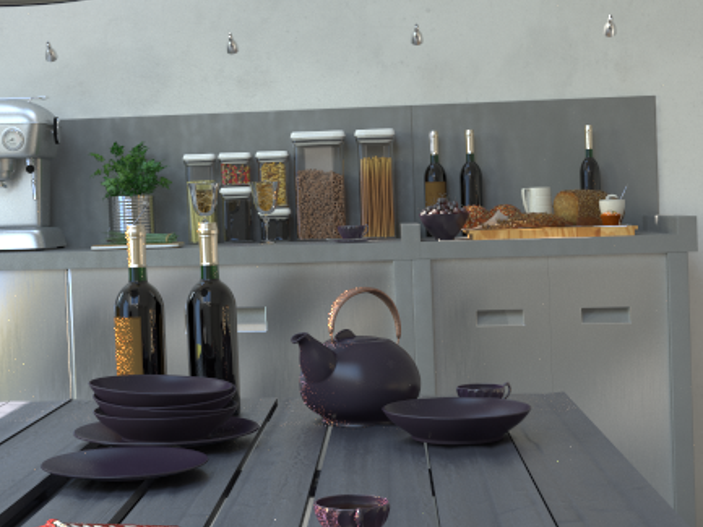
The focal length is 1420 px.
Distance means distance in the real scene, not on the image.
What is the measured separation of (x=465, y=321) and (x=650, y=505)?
7.87 ft

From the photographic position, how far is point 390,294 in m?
4.13

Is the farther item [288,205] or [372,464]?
[288,205]

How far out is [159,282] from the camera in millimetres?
4145

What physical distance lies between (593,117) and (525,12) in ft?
1.31

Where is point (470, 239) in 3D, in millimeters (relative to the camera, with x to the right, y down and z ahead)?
(342, -71, 4220)

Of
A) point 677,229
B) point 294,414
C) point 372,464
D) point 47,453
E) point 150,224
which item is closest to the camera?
point 372,464

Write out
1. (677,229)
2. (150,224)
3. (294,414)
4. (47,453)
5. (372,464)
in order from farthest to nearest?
(150,224), (677,229), (294,414), (47,453), (372,464)

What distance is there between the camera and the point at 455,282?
4122 mm

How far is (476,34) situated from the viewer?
4632 millimetres

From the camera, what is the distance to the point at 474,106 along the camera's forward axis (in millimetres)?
4632

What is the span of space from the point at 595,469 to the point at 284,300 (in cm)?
223

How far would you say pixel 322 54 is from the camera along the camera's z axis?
183 inches

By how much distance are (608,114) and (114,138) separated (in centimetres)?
160

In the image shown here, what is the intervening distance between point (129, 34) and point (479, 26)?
1.14 meters

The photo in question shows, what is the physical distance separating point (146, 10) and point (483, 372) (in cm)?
164

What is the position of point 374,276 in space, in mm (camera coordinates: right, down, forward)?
(61, 38, 4128)

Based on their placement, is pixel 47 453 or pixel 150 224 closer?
pixel 47 453

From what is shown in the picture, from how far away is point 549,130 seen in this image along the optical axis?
4.63 m

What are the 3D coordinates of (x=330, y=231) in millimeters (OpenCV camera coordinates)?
(-71, -103, 4537)

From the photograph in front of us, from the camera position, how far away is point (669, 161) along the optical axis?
4635mm

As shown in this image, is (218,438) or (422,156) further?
(422,156)

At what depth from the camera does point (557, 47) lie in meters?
4.63
